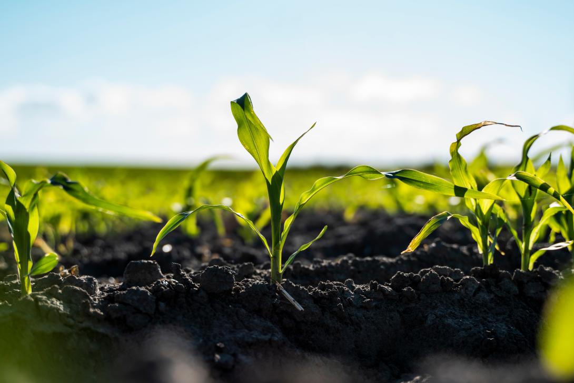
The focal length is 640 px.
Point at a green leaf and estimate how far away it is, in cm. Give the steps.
Position in the image: (438, 185)
Endpoints: (384, 173), (503, 199)
Span in pixels = √((503 − 384)² + (199 − 173)²) = 122 px
Physical span ≈ 7.4 cm
Depth = focal length × physical span ÷ span in pixels = 640 × 7.4 ÷ 122 = 38.8 cm
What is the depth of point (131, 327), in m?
0.347
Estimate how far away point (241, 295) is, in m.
0.374
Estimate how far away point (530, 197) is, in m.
0.427
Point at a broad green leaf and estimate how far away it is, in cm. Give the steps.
Position in the image: (186, 214)
Endpoints: (164, 225), (253, 223)
Span in pixels = √((253 − 164)² + (225 − 223)²) = 89 px
Physical span ≈ 5.3 cm
Depth = focal length × physical span ÷ span in pixels = 640 × 5.3 ÷ 89 = 38.1 cm
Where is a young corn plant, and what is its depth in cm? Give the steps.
Position in the image: (275, 185)
Endpoints: (160, 231), (496, 196)
Span in pixels = √((496 − 160)² + (231 − 196)²) = 338 px
Physical span ≈ 20.6 cm
Depth = focal length × physical span ÷ span in pixels = 640 × 20.6 ÷ 338 = 39.0 cm
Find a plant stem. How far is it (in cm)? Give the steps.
Position in the image: (525, 244)
Endpoints: (524, 270), (526, 218)
Span in pixels = √((526 − 524)² + (270 − 218)²) = 52 px
Physical span ≈ 3.5 cm
Depth = focal length × physical span ÷ span in pixels = 640 × 3.5 ÷ 52 = 43.1 cm
